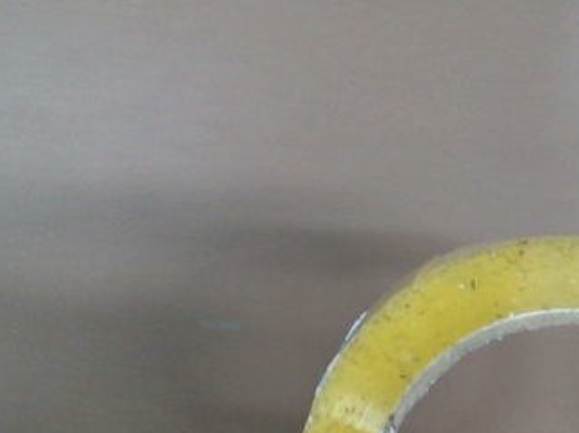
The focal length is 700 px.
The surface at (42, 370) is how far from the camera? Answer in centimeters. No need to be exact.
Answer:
About 39 cm
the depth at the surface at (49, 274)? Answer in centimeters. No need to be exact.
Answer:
About 39 cm
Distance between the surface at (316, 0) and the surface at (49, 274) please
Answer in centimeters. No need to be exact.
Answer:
About 20 cm
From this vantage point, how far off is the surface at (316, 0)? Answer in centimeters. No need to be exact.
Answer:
About 34 cm
